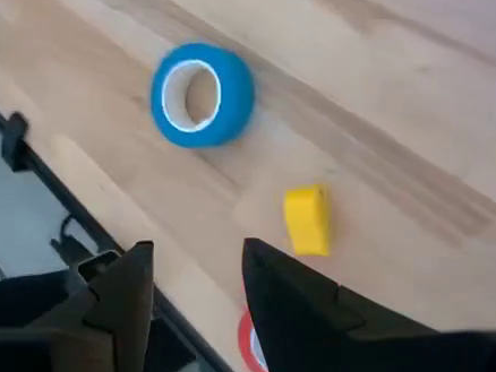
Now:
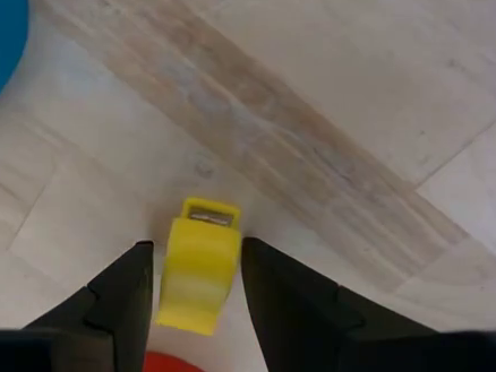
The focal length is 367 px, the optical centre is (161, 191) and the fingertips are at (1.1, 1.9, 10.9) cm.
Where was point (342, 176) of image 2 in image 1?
[409, 172]
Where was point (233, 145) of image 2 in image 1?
[347, 157]
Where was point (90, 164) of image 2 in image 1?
[274, 170]
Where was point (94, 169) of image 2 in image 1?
[276, 172]
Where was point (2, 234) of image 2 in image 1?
[226, 206]
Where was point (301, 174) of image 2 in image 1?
[385, 171]
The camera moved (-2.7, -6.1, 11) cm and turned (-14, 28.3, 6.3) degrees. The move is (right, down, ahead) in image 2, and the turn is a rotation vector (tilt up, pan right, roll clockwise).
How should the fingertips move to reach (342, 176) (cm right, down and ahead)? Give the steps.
Match in image 1: (409, 172)
Lens distortion: small
With the camera's turn undone = (409, 172) rotated by (14, -28.3, -6.3) degrees = (195, 74)
Parallax in x = 195 - 342 = -147 px
Pixels from centre = 195 - 161 = 34 px
Depth = (focal length × move right - pixels from centre × move ahead) / parallax = (367 × (-2.7) - 34 × 11) / (-147) = (-990.9 - 374) / (-147) = -1364.9 / (-147) = 9.3 cm
Right of the camera = (x - centre x) × depth / focal length = (342 - 161) × 9.3 / 367 = 4.6 cm
Down from the camera = (y - centre y) × depth / focal length = (176 - 191) × 9.3 / 367 = -0.4 cm
Offset = (right, down, depth) - fingertips = (4.6, -0.4, 9.3) - (1.1, 1.9, 10.9) = (3.5, -2.3, -1.6) cm
Would the fingertips close on that exact spot? no
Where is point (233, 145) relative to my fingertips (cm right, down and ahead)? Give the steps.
Match in image 1: (347, 157)
Lens distortion: small
With the camera's turn undone = (347, 157) rotated by (14, -28.3, -6.3) degrees = (146, 60)
Parallax in x = 146 - 233 = -87 px
Pixels from centre = 146 - 161 = -15 px
Depth = (focal length × move right - pixels from centre × move ahead) / parallax = (367 × (-2.7) - (-15) × 11) / (-87) = (-990.9 - (-165)) / (-87) = -825.9 / (-87) = 9.5 cm
Right of the camera = (x - centre x) × depth / focal length = (233 - 161) × 9.5 / 367 = 1.9 cm
Down from the camera = (y - centre y) × depth / focal length = (145 - 191) × 9.5 / 367 = -1.2 cm
Offset = (right, down, depth) - fingertips = (1.9, -1.2, 9.5) - (1.1, 1.9, 10.9) = (0.8, -3.1, -1.4) cm
Would the fingertips close on that exact spot? no
